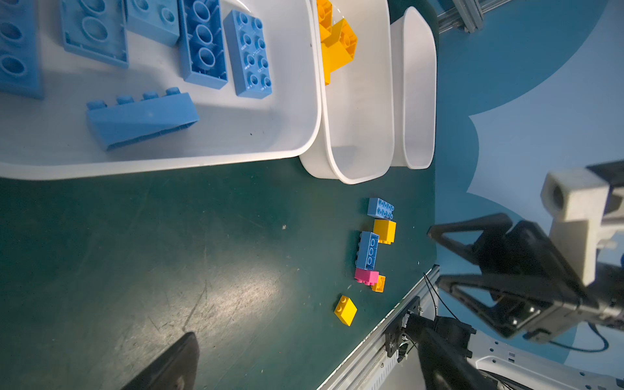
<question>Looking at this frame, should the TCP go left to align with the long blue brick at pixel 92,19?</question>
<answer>yes</answer>
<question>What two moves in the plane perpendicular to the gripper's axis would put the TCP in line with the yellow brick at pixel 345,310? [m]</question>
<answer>0.066 metres right, 0.218 metres down</answer>
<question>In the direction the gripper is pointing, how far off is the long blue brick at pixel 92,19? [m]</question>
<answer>0.117 metres</answer>
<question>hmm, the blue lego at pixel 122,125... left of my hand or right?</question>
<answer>left</answer>
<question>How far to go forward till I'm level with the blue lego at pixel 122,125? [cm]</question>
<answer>9.0 centimetres</answer>
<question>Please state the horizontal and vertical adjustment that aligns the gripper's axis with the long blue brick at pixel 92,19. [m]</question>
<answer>0.135 metres left, 0.127 metres up</answer>
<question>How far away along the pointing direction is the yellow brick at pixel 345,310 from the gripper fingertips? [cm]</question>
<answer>19.7 centimetres</answer>
